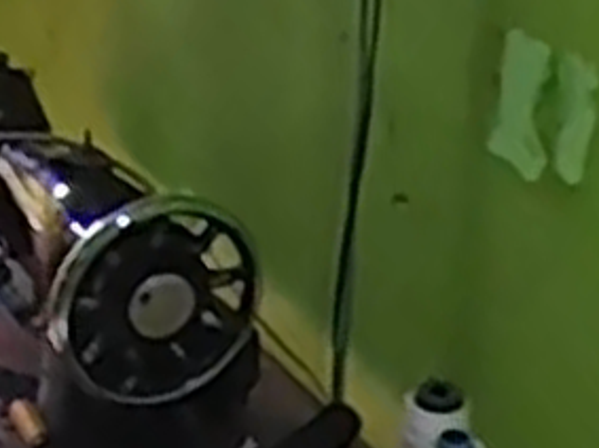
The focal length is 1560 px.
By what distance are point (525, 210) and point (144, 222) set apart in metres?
0.24

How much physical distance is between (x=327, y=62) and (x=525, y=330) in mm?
365

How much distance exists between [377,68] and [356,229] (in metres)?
0.12

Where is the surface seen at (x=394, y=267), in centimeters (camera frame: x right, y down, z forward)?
(6.8, 3.2, 115.3)

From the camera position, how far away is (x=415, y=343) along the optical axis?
1.14 m

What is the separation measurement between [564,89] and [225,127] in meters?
0.48

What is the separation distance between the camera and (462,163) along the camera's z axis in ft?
3.62

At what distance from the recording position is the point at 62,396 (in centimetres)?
108.1

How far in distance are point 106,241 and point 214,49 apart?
449 millimetres

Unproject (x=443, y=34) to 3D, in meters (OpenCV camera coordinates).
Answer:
(0.095, -0.126, 1.070)

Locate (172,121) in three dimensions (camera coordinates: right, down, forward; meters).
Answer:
(-0.119, -0.096, 1.465)

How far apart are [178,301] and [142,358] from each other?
44mm

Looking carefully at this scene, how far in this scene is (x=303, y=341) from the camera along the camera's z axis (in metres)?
1.40

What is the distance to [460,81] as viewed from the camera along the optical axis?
1079mm

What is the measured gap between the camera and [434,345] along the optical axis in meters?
1.12

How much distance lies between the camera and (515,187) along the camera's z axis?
1.02 metres

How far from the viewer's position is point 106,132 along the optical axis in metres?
1.65

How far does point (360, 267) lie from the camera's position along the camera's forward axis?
1.16 m
